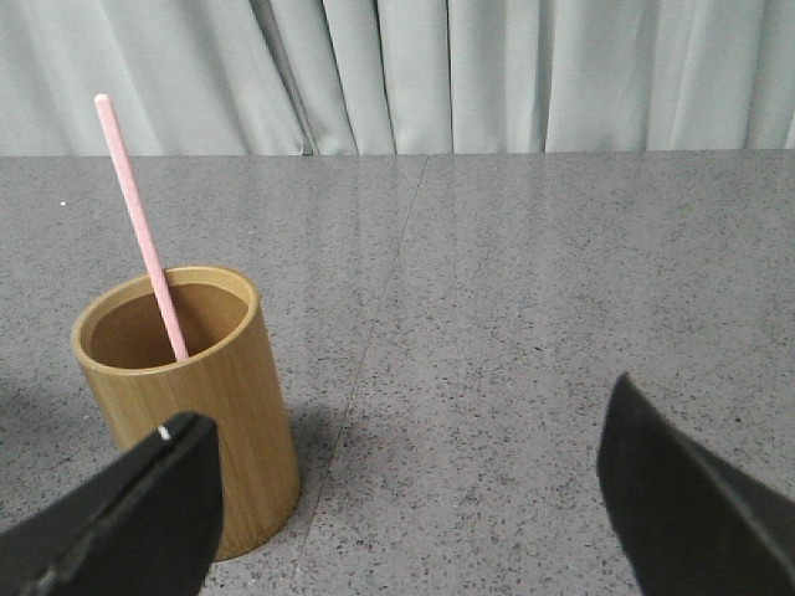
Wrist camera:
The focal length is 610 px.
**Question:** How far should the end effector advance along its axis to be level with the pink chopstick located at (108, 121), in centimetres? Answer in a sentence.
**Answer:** For the fingertips to be even with the pink chopstick located at (108, 121), the arm must advance 20 centimetres.

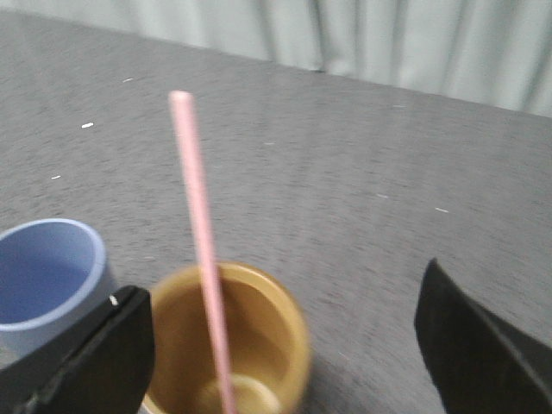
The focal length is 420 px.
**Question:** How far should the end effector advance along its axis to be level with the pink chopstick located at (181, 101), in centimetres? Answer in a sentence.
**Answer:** For the fingertips to be even with the pink chopstick located at (181, 101), the arm must advance 11 centimetres.

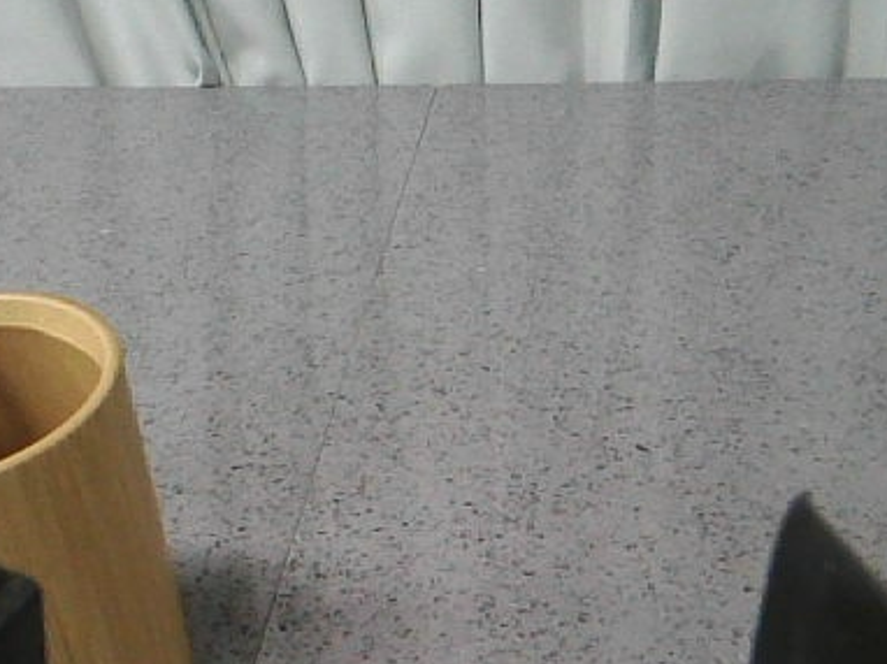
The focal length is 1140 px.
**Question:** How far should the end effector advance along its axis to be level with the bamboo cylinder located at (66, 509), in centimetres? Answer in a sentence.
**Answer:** For the fingertips to be even with the bamboo cylinder located at (66, 509), the arm must advance 14 centimetres.

